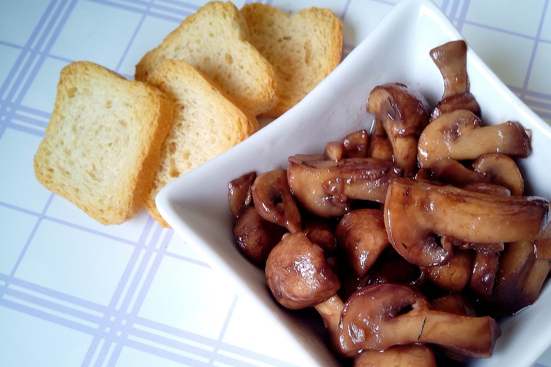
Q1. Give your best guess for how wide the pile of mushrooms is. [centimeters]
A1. 9.0 cm

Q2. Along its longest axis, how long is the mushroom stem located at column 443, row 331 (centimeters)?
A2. 3.5 cm

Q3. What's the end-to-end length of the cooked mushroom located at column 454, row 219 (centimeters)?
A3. 5.0 cm

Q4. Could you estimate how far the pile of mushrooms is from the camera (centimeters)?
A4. 23.2 cm

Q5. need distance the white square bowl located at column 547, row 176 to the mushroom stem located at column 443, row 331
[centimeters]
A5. 7.1 cm

